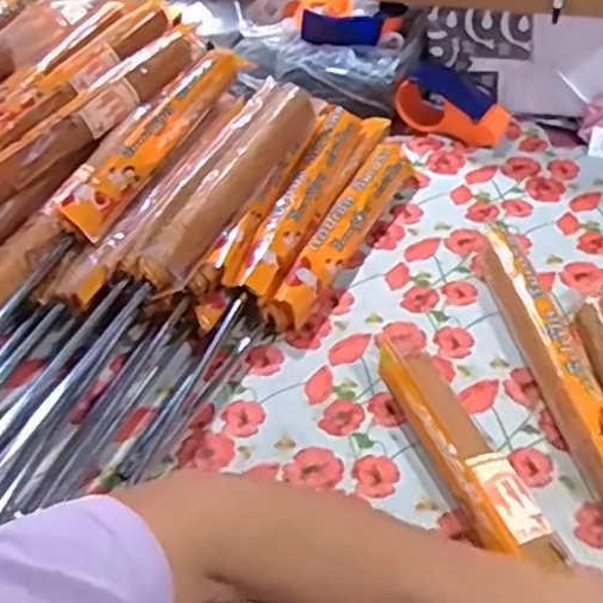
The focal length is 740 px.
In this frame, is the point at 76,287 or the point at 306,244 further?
the point at 306,244

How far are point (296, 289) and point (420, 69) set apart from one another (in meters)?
0.433

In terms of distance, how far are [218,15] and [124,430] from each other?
83.0cm

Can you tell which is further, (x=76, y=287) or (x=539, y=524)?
(x=76, y=287)

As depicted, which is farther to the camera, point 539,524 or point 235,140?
point 235,140

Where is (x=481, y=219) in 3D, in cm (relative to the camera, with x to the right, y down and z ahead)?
(21.7, -9.9, 88.0)

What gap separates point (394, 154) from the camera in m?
0.921

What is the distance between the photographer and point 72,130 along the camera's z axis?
80.1 cm

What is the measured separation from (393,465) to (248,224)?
0.961 feet

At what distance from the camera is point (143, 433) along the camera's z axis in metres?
0.672

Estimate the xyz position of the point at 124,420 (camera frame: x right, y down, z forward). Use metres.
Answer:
(-0.161, 0.108, 0.679)

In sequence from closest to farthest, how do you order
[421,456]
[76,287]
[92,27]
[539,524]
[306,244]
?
1. [539,524]
2. [421,456]
3. [76,287]
4. [306,244]
5. [92,27]

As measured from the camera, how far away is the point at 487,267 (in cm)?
81.8

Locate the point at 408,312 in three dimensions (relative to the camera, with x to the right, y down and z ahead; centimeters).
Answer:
(11.2, 1.1, 76.9)

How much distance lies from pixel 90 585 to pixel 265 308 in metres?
0.423

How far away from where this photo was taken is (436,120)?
3.336 feet

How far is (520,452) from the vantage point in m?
0.644

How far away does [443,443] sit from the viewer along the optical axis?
1.994 ft

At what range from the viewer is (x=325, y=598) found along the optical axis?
1.431 feet

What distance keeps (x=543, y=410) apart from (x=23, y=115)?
61.2 centimetres

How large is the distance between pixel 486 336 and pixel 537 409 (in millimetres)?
97

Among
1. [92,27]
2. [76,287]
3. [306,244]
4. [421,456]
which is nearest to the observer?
[421,456]

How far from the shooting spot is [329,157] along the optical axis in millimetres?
855
